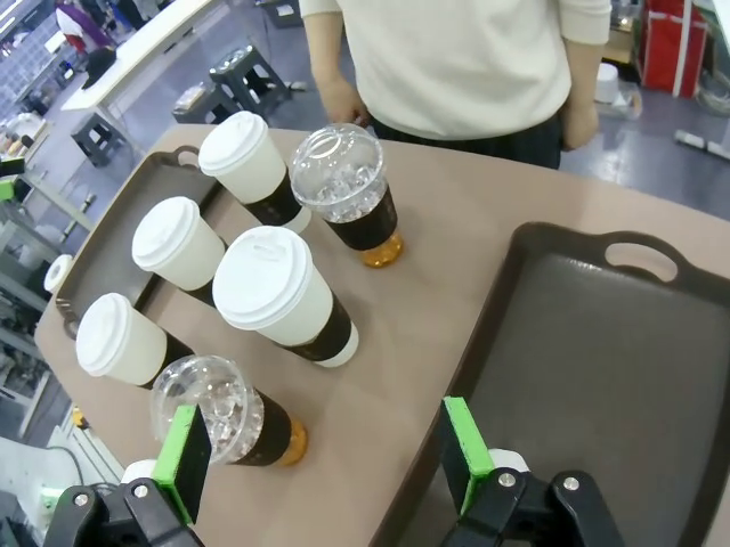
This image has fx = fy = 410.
- depth to pixel x=311, y=154: 35.1cm.
- which farther pixel x=177, y=64 or pixel x=678, y=429: Pixel x=177, y=64.
- pixel x=542, y=106 or pixel x=607, y=373 nearer camera: Pixel x=607, y=373.
- estimated 3D distance, pixel x=678, y=429 to pixel x=177, y=64: 447.3cm.
- depth at pixel x=92, y=83: 151.7cm.
- pixel x=311, y=154–pixel x=92, y=83 distance: 192.0cm.
- viewer distance to pixel x=289, y=307: 30.3cm.
- point-to-point distance pixel x=542, y=106–pixel x=607, y=373: 39.3cm.
